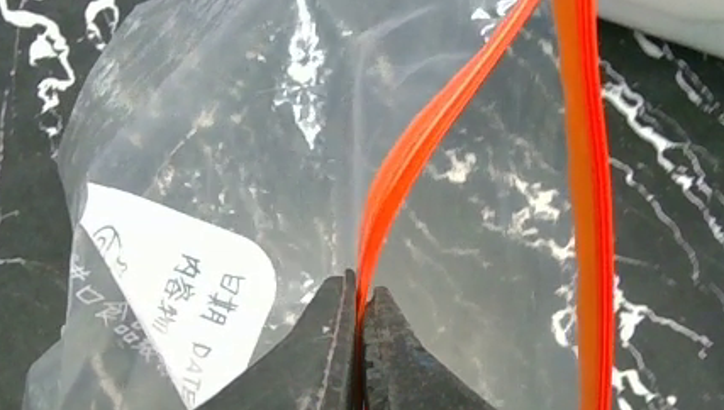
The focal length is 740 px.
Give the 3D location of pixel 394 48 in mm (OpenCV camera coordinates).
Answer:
(20, -95, 447)

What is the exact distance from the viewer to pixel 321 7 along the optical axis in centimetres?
44.7

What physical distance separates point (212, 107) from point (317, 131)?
0.06m

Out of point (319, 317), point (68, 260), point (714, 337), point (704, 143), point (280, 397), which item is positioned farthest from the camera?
point (704, 143)

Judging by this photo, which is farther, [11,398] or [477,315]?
[477,315]

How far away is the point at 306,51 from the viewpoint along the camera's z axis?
17.26 inches

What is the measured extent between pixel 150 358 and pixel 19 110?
6.52 inches

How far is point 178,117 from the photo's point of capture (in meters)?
0.41

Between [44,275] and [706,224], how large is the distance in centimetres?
37.7

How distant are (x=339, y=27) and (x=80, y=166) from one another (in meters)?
0.17

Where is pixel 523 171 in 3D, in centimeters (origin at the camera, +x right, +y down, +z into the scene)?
(9.9, -2.0, 45.2)

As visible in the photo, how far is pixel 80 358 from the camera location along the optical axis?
1.160 ft

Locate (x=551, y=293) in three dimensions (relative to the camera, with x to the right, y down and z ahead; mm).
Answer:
(108, 51, 417)

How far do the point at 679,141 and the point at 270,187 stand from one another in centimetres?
26.4

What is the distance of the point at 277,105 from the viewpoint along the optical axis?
0.42 metres

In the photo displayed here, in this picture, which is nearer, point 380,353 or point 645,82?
point 380,353

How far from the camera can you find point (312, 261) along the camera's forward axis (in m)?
0.40

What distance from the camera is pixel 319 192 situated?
1.352 feet

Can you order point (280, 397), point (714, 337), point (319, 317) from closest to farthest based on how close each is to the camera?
point (280, 397), point (319, 317), point (714, 337)

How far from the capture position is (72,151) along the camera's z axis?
406mm

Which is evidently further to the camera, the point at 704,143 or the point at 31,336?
the point at 704,143

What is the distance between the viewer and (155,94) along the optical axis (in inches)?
16.15

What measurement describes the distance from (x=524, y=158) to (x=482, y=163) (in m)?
0.03
